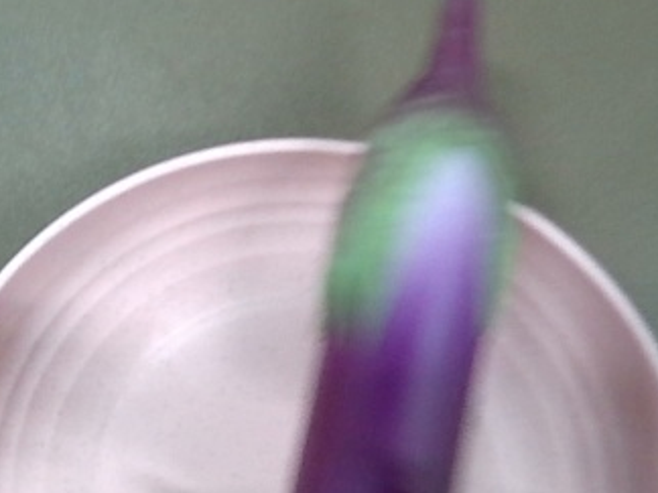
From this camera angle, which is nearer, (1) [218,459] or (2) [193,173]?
(2) [193,173]

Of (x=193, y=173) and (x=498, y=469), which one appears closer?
(x=193, y=173)

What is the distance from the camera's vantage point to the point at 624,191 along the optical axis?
0.218 metres

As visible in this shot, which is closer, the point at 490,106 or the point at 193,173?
the point at 193,173

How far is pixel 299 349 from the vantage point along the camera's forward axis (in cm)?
20.9

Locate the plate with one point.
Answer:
[66,410]

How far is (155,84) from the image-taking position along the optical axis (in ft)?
0.702

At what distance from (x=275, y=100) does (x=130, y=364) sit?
0.081 meters

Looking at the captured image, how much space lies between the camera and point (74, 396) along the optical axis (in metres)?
0.205

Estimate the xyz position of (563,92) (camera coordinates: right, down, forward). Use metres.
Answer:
(0.062, -0.041, 0.217)

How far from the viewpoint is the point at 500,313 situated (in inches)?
8.04

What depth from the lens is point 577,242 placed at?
0.217 meters

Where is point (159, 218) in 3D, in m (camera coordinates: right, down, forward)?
(-0.042, -0.007, 0.195)

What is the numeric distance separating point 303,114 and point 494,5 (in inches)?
2.30

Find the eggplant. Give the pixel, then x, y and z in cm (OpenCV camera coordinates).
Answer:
(390, 449), at (1.4, 4.7, 17.9)

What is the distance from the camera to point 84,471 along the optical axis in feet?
0.679

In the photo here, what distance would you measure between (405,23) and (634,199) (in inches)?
3.07

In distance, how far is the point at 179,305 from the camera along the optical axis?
8.12 inches

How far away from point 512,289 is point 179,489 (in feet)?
0.339
